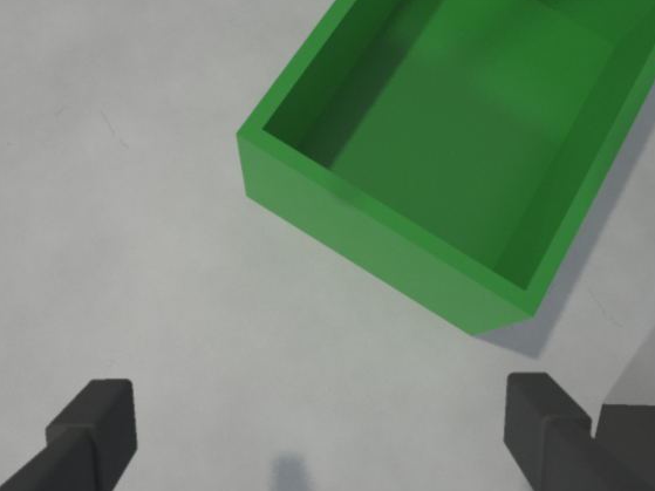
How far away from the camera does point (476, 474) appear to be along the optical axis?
264 millimetres

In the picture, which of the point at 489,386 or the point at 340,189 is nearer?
the point at 340,189

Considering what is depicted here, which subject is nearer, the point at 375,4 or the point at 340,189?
the point at 340,189

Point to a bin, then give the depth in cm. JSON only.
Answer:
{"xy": [462, 125], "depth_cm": 30.7}

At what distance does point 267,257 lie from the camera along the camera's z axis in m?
0.28

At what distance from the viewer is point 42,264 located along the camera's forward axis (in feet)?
0.90

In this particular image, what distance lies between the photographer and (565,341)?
284mm

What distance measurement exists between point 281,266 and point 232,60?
0.12 m

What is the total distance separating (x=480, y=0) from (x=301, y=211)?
0.577ft

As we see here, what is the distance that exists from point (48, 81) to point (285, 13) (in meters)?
0.13

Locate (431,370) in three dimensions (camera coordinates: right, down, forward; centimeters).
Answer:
(5.1, 6.1, 27.5)

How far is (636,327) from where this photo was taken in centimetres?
28.9

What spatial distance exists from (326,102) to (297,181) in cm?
8.9

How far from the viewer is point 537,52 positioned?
323mm

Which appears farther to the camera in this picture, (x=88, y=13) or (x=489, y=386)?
(x=88, y=13)

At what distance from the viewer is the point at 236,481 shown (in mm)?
255

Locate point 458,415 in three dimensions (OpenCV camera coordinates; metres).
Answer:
(0.063, 0.082, 0.270)

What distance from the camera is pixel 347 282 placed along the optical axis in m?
0.28
